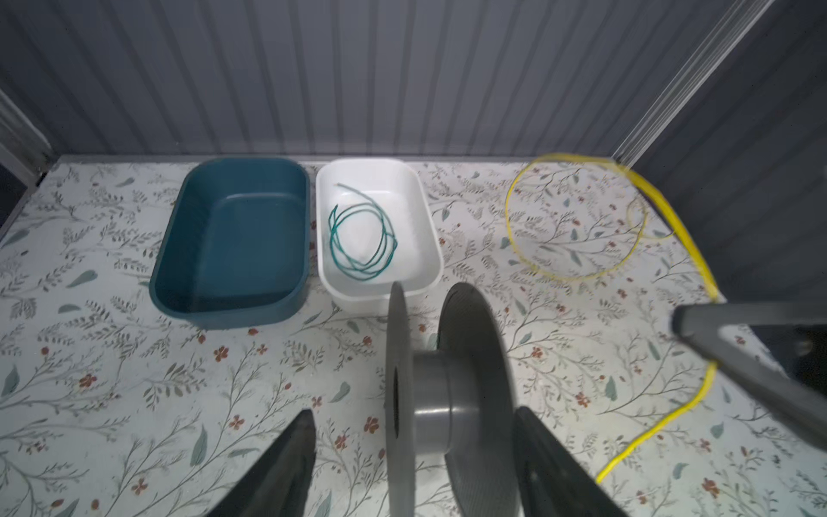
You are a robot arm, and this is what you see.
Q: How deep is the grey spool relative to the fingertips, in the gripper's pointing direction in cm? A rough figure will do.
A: ~9 centimetres
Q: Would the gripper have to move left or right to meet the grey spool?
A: right
